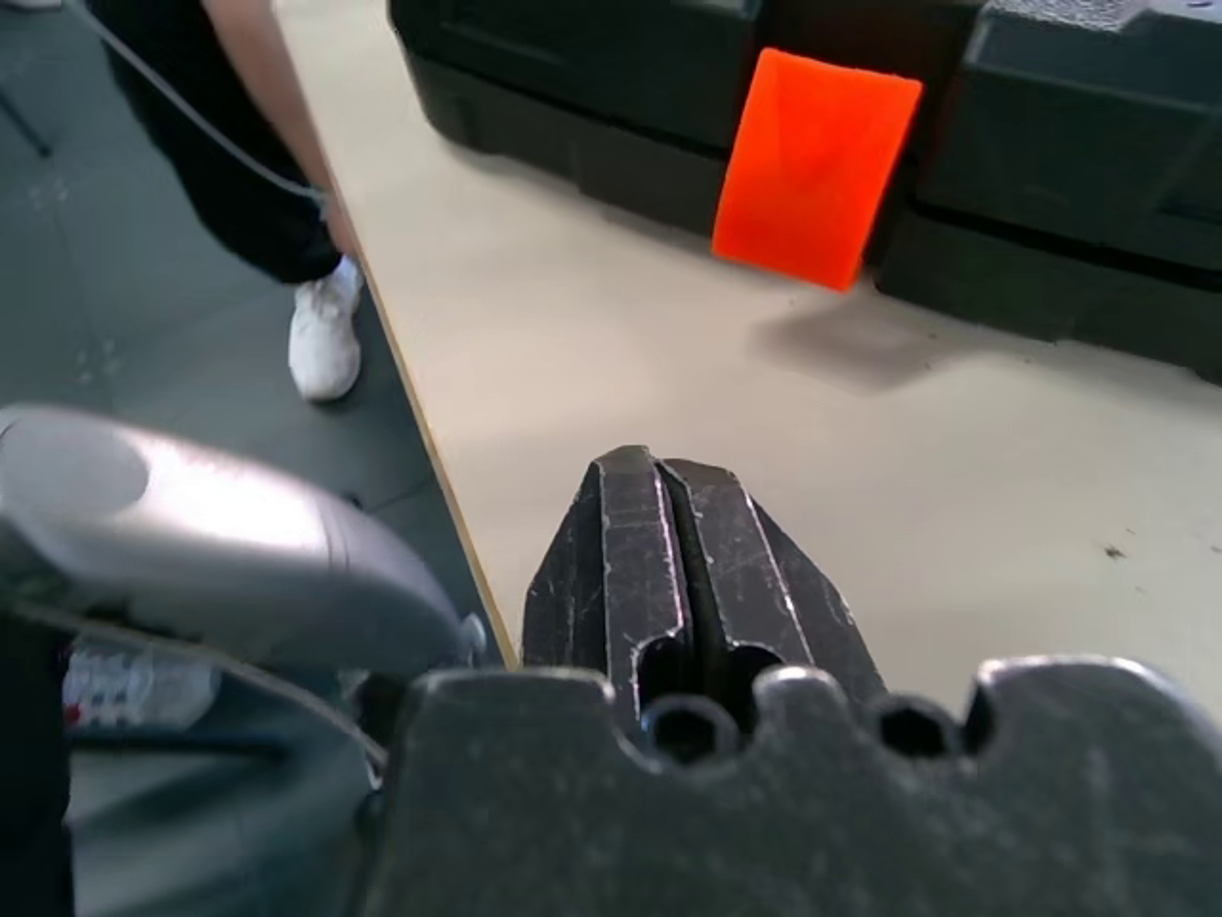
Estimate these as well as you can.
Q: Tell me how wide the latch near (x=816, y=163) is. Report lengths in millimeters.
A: ~30 mm
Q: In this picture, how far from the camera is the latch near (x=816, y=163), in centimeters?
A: ~14.2 cm
